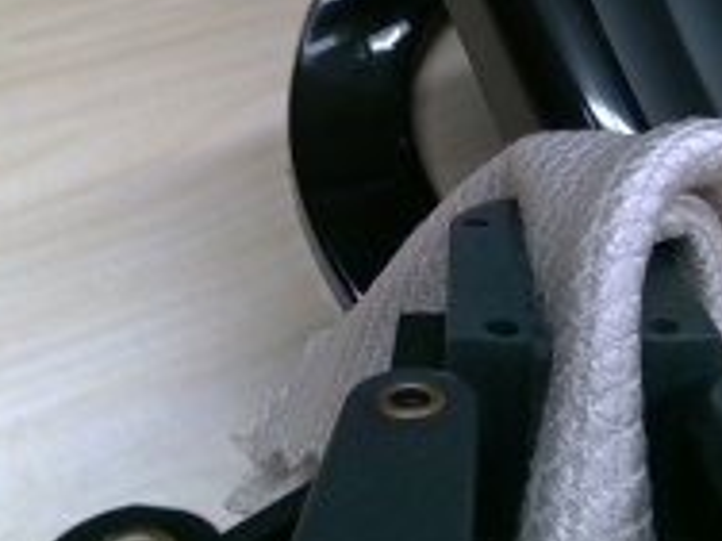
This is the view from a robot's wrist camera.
> Please tell me the depth of the white woven cloth at x=658, y=212 as seen from the camera. Report lengths in cm.
9.0
> the camera and pixel x=213, y=216 less than 20 cm apart? Reply YES or NO.
NO
> What's the depth to pixel x=620, y=516? Report lengths in cm.
7.4
> Measure how far the white woven cloth at x=658, y=212 and pixel x=28, y=235 are from each other. Report lengths in cm.
20.7
